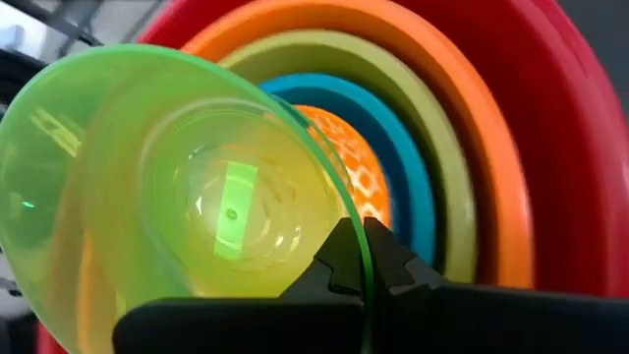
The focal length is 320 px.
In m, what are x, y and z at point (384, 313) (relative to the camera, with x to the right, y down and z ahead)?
(0.014, 0.028, 0.066)

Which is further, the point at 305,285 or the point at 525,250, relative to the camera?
the point at 525,250

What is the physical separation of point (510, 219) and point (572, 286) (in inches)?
0.88

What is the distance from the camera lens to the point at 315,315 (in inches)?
1.34

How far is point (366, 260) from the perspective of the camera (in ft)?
0.255

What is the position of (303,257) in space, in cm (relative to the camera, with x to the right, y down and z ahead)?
(-0.5, 3.2, 13.1)

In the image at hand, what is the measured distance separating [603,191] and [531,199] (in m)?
0.018

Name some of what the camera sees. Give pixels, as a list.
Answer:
- smallest bright green bowl [188,187]

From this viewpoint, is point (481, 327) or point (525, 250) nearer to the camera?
point (481, 327)

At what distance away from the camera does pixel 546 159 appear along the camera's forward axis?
0.308 ft

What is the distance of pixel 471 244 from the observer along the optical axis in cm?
10.4

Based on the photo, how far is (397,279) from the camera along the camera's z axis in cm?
6.4

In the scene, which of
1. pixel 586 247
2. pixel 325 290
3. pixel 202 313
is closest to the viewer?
pixel 202 313

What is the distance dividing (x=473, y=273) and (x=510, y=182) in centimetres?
3.2

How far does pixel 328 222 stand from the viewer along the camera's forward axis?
0.126 m

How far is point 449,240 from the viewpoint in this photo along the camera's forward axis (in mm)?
109

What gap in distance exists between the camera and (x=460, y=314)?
0.038m
